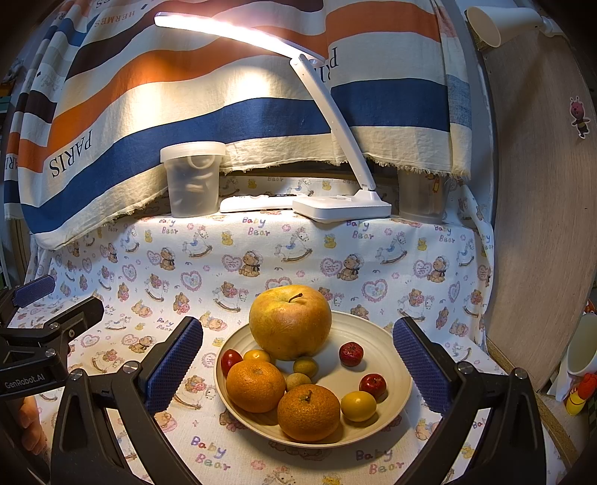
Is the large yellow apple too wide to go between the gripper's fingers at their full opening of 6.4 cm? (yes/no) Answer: Yes.
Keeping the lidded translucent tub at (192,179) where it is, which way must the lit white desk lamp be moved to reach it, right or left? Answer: Left.
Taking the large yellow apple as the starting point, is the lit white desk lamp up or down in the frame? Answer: Up.
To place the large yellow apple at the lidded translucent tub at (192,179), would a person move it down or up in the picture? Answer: Up.
